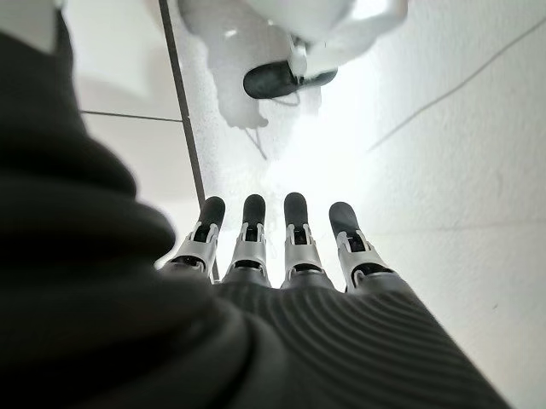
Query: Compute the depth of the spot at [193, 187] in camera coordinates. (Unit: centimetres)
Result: 53 centimetres.
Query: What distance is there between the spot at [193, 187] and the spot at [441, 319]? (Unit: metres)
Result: 0.62 metres.
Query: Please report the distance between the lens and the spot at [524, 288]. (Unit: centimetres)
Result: 60 centimetres.
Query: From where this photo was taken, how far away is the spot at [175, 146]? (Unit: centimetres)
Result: 47 centimetres.
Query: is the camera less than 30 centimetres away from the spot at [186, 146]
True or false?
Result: False.
